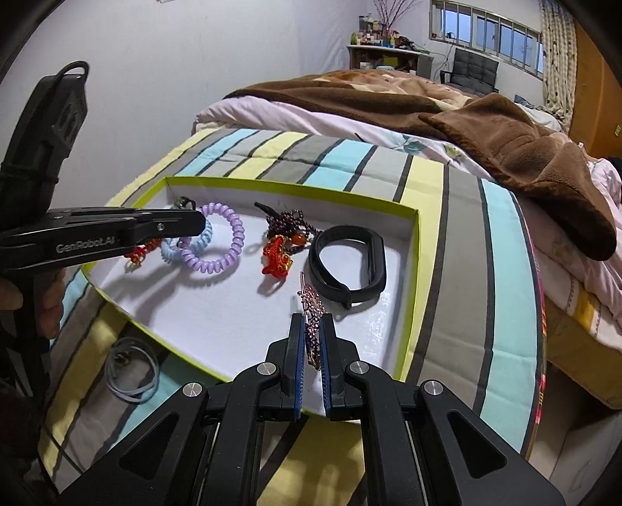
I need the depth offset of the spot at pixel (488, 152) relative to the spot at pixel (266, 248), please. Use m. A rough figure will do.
From the viewpoint, the spot at pixel (488, 152) is farther than the spot at pixel (266, 248) by approximately 0.19 metres.

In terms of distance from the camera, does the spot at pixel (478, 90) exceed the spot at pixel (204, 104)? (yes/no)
Yes

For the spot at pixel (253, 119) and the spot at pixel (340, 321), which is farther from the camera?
For the spot at pixel (253, 119) versus the spot at pixel (340, 321), the deeper object is the spot at pixel (253, 119).

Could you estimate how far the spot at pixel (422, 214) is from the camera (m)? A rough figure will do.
As far as I can tell, the spot at pixel (422, 214) is 0.21 metres from the camera.

